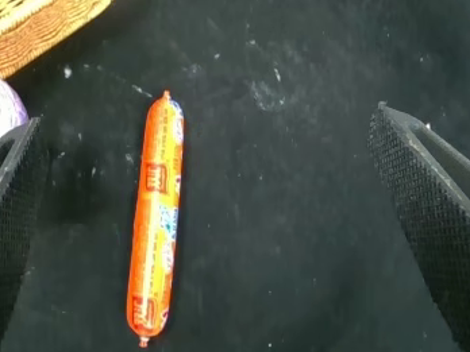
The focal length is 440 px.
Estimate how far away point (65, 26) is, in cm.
33.2
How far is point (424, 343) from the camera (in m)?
0.342
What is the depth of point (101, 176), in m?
0.322
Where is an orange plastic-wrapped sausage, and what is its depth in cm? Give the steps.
Position in the image: (155, 224)
Endpoints: (144, 346), (167, 92)
Size in the image = √((167 − 144)² + (346 − 92)²) = 255 px
True size ≈ 17.7 cm
Distance from the camera = focal length × true size / size in the image = 440 × 17.7 / 255 = 30.5 cm
